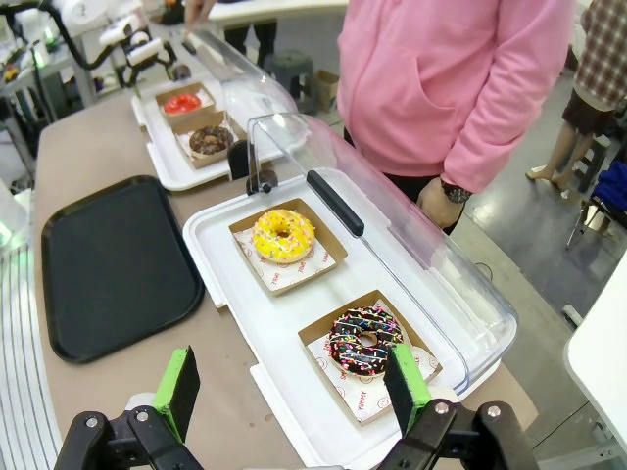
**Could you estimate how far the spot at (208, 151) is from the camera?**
The camera sees the spot at (208, 151) at a depth of 675 millimeters.

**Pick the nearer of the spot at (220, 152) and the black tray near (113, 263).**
Looking at the spot at (220, 152) and the black tray near (113, 263), what sits nearer the lens is the black tray near (113, 263).

